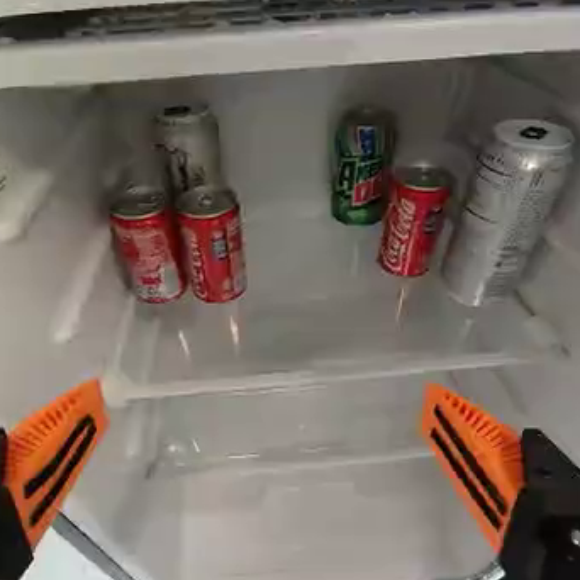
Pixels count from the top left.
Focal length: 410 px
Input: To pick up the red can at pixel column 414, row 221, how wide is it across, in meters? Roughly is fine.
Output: around 0.05 meters
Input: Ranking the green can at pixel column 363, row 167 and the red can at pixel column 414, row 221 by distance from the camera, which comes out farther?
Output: the green can
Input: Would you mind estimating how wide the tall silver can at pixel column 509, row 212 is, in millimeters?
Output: around 65 millimeters
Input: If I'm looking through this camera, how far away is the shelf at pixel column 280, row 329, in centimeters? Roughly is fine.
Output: around 55 centimeters
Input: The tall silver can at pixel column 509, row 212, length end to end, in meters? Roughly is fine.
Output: around 0.16 meters
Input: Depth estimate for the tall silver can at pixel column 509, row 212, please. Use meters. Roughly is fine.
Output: around 0.31 meters
